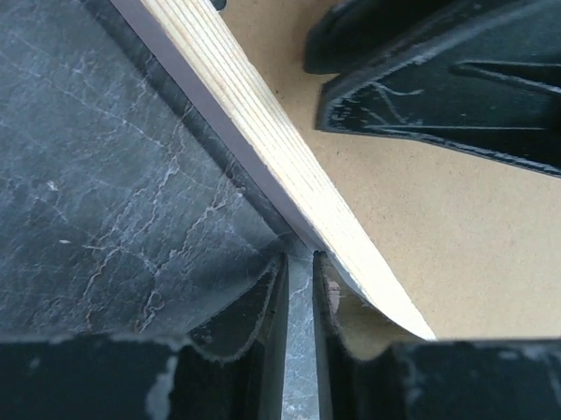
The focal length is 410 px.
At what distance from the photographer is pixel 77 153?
113 mm

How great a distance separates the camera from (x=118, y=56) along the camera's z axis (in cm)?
11.3

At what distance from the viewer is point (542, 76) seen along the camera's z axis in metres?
0.095

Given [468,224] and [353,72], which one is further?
[468,224]

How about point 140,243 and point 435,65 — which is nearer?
point 435,65

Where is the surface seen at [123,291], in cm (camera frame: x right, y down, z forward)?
(-4.8, 2.5, 12.6)

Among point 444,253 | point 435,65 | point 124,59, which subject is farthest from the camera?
point 444,253

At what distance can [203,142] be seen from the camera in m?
0.129

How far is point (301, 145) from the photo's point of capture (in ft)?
0.434

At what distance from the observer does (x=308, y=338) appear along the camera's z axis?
167mm

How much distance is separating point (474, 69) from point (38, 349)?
0.331 ft

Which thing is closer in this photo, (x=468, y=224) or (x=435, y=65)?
(x=435, y=65)

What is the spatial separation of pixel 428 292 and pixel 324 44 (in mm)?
125

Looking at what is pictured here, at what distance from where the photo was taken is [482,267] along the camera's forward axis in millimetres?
205

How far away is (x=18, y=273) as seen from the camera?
112 mm

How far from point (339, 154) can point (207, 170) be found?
0.050 m

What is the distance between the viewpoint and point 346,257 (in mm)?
151

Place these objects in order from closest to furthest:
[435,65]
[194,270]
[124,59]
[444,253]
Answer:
[435,65], [124,59], [194,270], [444,253]

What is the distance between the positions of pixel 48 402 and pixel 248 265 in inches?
4.53

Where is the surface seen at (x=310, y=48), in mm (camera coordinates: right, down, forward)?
(9, -49, 122)

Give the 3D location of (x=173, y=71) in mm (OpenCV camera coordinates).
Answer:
(-30, -39, 117)

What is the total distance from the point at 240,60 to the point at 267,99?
14 millimetres
